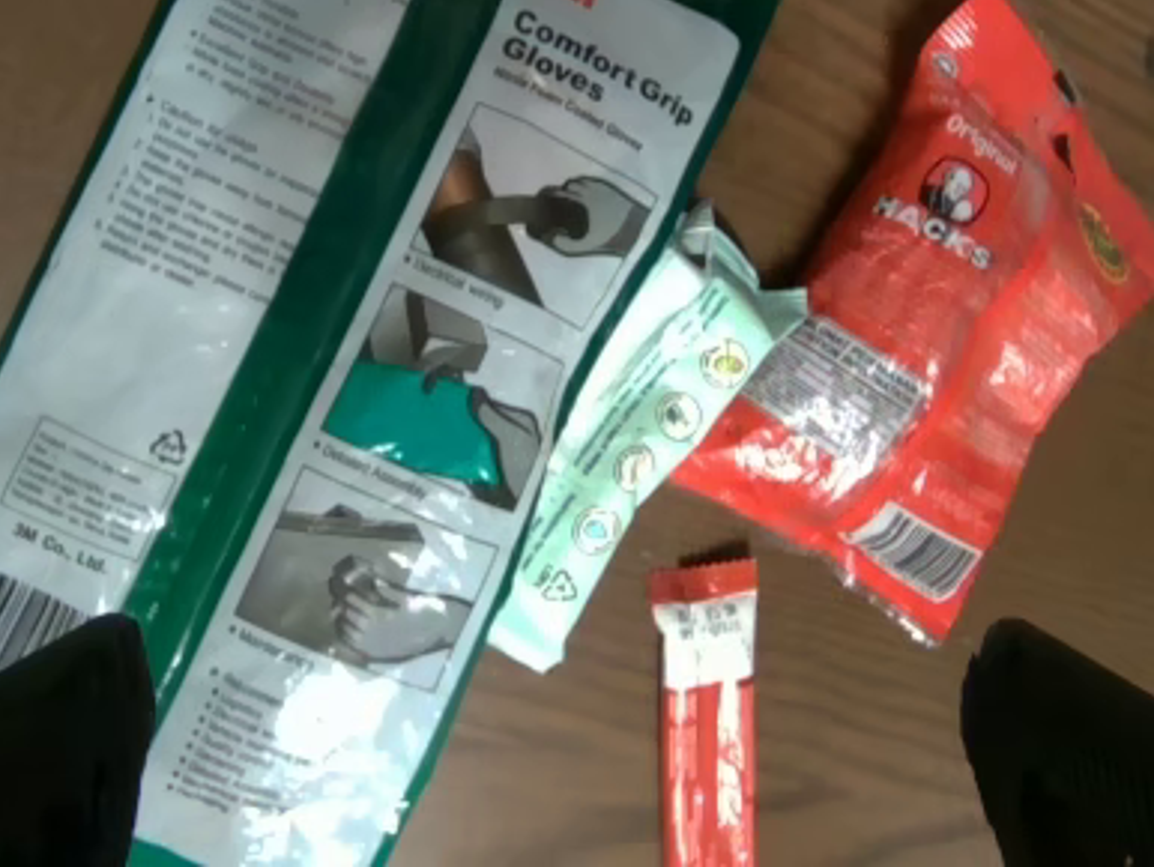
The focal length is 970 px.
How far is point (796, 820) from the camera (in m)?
0.311
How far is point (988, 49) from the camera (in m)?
0.274
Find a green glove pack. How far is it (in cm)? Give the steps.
Location: (461, 19)
Edges: (62, 219), (548, 450)
Size in the image = sqrt((548 - 62)**2 + (450 - 219)**2) = 538 px
Actual size ~ 12.7 cm
Distance = focal length * actual size / size in the image = 970 * 12.7 / 538 = 22.9 cm
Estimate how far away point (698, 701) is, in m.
0.288
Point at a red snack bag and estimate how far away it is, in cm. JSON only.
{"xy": [985, 270], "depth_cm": 26.1}
